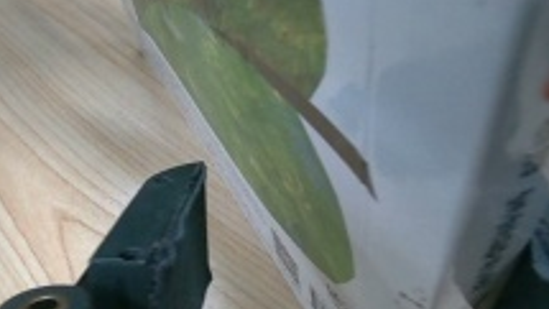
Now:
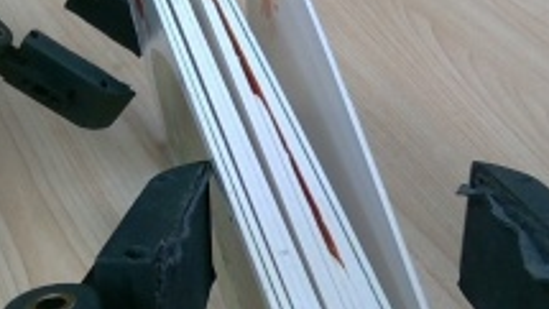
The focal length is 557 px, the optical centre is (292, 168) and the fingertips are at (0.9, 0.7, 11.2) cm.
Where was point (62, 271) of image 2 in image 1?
[38, 187]
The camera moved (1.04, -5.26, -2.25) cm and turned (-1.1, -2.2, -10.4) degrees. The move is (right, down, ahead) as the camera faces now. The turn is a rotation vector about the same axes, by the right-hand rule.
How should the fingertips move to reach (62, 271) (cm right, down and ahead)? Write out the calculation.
In image 1: (38, 187)
Lens distortion: small
With the camera's turn undone = (38, 187) rotated by (1.1, 2.2, 10.4) degrees = (65, 133)
Parallax in y = 133 - 271 = -138 px
Pixels from centre = 133 - 168 = -35 px
Depth = (focal length * move down - pixels from centre * move ahead) / parallax = (557 * (-5.26) - (-35) * (-2.25)) / (-138) = (-2929.82 - 78.75) / (-138) = -3008.57 / (-138) = 21.8 cm
Right of the camera = (x - centre x) * depth / focal length = (62 - 292) * 21.8 / 557 = -9.0 cm
Down from the camera = (y - centre y) * depth / focal length = (271 - 168) * 21.8 / 557 = 4.0 cm
From the fingertips = (right, down, depth) - fingertips = (-9.0, 4.0, 21.8) - (0.9, 0.7, 11.2) = (-9.9, 3.3, 10.6) cm
Between the fingers? no
